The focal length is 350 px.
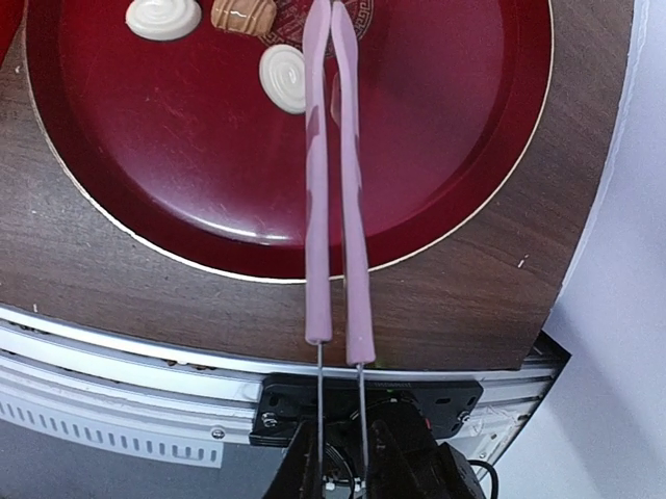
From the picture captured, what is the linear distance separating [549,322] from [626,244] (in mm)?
130

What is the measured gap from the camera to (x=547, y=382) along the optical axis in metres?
0.337

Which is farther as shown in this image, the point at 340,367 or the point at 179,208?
the point at 340,367

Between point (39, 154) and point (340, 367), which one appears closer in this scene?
point (39, 154)

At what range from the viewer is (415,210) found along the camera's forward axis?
21.3 cm

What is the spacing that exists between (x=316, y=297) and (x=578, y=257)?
1.189 ft

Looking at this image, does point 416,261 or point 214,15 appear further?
point 416,261

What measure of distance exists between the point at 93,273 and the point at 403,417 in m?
0.234

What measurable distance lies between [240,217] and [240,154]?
0.116 ft

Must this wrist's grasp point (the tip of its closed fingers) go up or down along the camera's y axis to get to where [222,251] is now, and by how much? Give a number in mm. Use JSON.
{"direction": "up", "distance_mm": 52}

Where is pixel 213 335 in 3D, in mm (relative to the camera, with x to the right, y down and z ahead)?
(-81, 57, 214)

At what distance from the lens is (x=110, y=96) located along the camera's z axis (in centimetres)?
14.8

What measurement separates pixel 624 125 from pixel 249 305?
1.323ft

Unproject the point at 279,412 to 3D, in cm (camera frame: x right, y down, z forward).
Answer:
(-4.4, 12.3, 24.0)

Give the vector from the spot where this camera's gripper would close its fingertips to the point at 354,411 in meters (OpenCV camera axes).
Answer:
(0.011, 0.071, 0.157)

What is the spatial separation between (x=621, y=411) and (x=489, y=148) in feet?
0.958

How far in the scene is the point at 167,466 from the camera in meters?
0.243

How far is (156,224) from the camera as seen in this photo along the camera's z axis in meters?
0.168

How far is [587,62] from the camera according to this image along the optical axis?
21.0 cm

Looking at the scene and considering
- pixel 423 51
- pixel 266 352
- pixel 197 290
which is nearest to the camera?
pixel 423 51

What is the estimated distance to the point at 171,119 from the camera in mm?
162

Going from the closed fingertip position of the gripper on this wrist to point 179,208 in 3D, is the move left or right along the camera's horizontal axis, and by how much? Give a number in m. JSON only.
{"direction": "left", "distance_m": 0.088}

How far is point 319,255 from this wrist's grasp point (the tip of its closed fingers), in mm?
53

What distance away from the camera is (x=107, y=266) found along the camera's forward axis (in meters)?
0.182

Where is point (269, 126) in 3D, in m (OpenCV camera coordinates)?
(-0.037, -0.064, 0.177)

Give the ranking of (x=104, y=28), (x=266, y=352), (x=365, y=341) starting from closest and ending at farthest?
(x=365, y=341) < (x=104, y=28) < (x=266, y=352)

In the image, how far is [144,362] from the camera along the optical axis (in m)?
0.211
